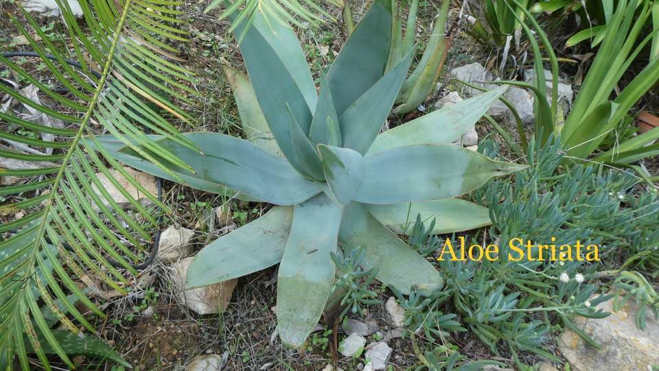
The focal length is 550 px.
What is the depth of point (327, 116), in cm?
87.9
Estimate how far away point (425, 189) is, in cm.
88.8
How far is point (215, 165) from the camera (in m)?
0.911
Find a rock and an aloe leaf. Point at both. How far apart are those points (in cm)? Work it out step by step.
Rock: pixel (127, 186), depth: about 104.8 cm
Aloe leaf: pixel (226, 167), depth: about 91.7 cm
Gap across the image: about 21.5 cm
Depth gap = 104.8 - 91.7 = 13.1 cm
Straight-line distance = sqrt(gap across the image^2 + depth gap^2) = sqrt(21.5^2 + 13.1^2) = 25.2 cm
